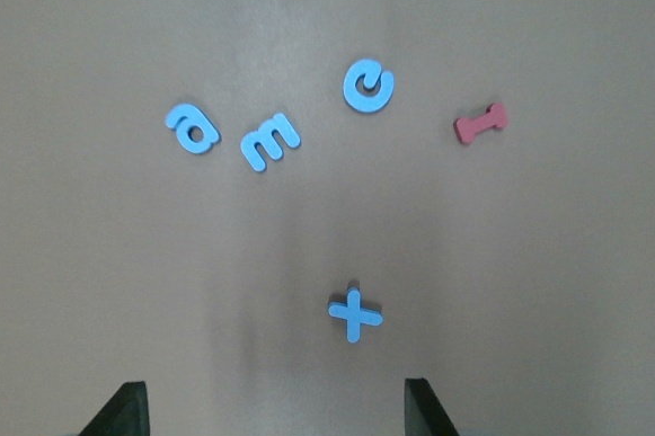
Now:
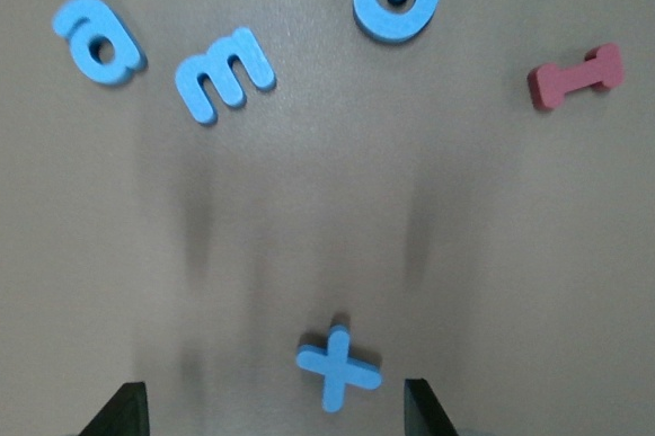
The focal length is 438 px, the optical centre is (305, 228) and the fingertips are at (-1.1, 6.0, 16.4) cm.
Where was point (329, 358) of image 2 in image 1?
[349, 308]
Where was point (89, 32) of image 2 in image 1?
[187, 124]
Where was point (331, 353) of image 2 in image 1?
[349, 305]
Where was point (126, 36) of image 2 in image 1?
[210, 125]
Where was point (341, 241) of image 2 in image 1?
[349, 235]
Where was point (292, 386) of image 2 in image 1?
[326, 329]
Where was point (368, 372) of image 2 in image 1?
[374, 315]
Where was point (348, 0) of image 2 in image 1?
[340, 90]
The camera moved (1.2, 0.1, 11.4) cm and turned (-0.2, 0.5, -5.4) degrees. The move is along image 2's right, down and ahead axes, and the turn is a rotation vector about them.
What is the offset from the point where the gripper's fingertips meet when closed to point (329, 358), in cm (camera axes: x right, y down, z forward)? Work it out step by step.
In image 1: (349, 308)
Lens distortion: small
With the camera's turn undone = (349, 308) rotated by (0.2, -0.5, 5.4) degrees = (337, 310)
Disparity in y = 310 - 358 = -48 px
Pixels from centre = 310 - 228 = 82 px
Depth = (focal length * move down - pixels from centre * move ahead) / disparity = (438 * 0.1 - 82 * 11.4) / (-48) = (43.8 - 934.8) / (-48) = -891 / (-48) = 18.6 cm
Right of the camera = (x - centre x) * depth / focal length = (329 - 305) * 18.6 / 438 = 1.0 cm
Down from the camera = (y - centre y) * depth / focal length = (358 - 228) * 18.6 / 438 = 5.5 cm
From the fingertips = (right, down, depth) - fingertips = (1.0, 5.5, 18.6) - (-1.1, 6.0, 16.4) = (2.1, -0.5, 2.2) cm
If I closed now, would that point be between the fingertips? no
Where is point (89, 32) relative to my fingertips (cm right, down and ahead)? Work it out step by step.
In image 1: (187, 124)
Lens distortion: small
With the camera's turn undone = (187, 124) rotated by (0.2, -0.5, 5.4) degrees = (193, 111)
Disparity in x = 193 - 89 = 104 px
Pixels from centre = 193 - 305 = -112 px
Depth = (focal length * move right - pixels from centre * move ahead) / disparity = (438 * 1.2 - (-112) * 11.4) / 104 = (525.6 - (-1276.8)) / 104 = 1802.4 / 104 = 17.3 cm
Right of the camera ~ -8.7 cm
Down from the camera ~ -7.9 cm
From the fingertips = (right, down, depth) - fingertips = (-8.7, -7.9, 17.3) - (-1.1, 6.0, 16.4) = (-7.6, -13.9, 0.9) cm
If I closed now, would that point be between the fingertips? no
